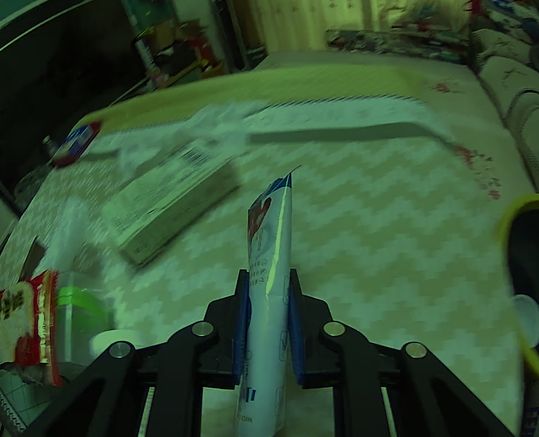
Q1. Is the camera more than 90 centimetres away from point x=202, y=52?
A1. Yes.

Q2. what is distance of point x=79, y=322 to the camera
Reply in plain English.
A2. About 14 centimetres from the camera.

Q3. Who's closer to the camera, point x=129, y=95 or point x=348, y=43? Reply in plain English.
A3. Point x=129, y=95, it seems.

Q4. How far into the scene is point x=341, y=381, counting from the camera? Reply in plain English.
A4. About 6 centimetres from the camera.

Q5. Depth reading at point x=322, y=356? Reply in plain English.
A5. Estimated at 7 centimetres.

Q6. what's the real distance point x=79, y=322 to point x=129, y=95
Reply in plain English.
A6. Around 201 centimetres, point to point.

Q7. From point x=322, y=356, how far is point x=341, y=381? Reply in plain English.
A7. Estimated: 1 centimetre.

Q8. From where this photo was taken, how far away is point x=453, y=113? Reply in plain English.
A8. Approximately 112 centimetres.

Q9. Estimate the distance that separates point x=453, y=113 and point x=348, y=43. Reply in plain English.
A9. Looks like 136 centimetres.

